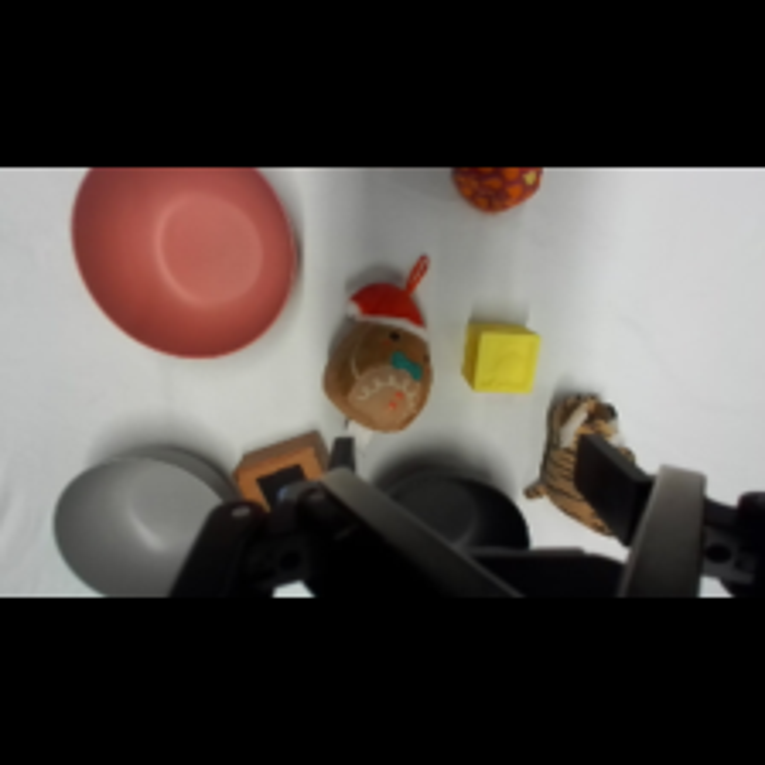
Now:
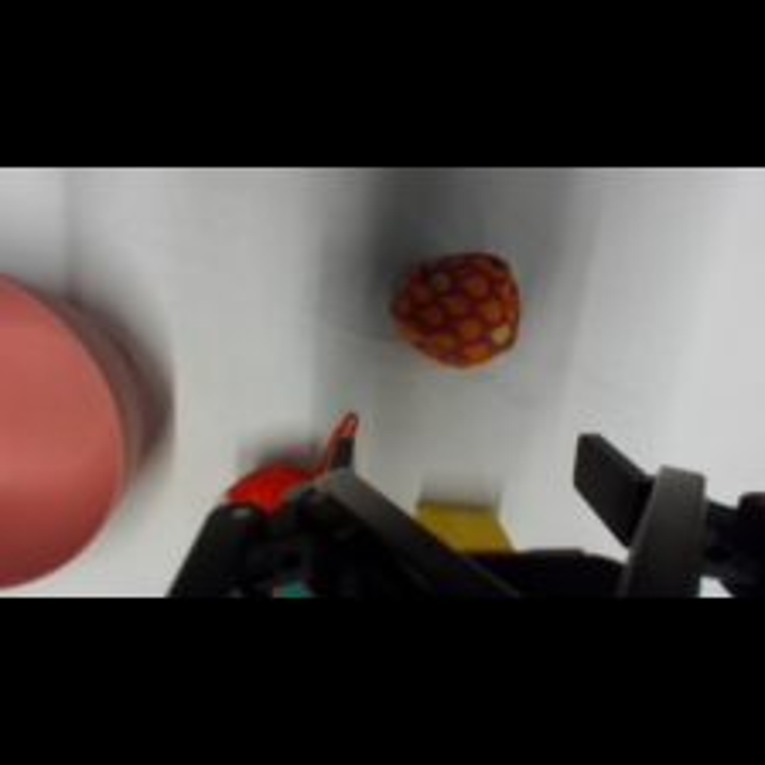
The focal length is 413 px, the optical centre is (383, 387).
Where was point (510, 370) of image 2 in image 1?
[532, 218]
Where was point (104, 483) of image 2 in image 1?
[264, 304]
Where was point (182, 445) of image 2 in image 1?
[310, 282]
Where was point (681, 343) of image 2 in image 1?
[651, 193]
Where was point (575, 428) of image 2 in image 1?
[577, 261]
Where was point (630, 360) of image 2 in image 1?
[615, 208]
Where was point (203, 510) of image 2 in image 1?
[323, 330]
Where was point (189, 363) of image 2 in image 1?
[315, 221]
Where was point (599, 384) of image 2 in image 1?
[594, 226]
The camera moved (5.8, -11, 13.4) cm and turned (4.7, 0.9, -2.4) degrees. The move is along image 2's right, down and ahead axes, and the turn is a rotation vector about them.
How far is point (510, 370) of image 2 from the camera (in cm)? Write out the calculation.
Same point in image 1: (532, 218)
Lens distortion: small
Without the rotation = (532, 218) rotated by (-4.7, -0.9, 2.4) degrees = (527, 263)
Disparity in y = 263 - 370 = -107 px
Pixels from centre = 263 - 387 = -124 px
Depth = (focal length · move down - pixels from centre · move ahead) / disparity = (413 · (-11) - (-124) · 13.4) / (-107) = (-4543 - (-1661.6)) / (-107) = -2881.4 / (-107) = 26.9 cm
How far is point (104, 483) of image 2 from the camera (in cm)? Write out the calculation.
Same point in image 1: (264, 304)
Lens distortion: small
Without the rotation = (264, 304) rotated by (-4.7, -0.9, 2.4) degrees = (261, 333)
Disparity in x = 261 - 104 = 157 px
Pixels from centre = 261 - 383 = -122 px
Depth = (focal length · move right - pixels from centre · move ahead) / disparity = (413 · 5.8 - (-122) · 13.4) / 157 = (2395.4 - (-1634.8)) / 157 = 4030.2 / 157 = 25.7 cm
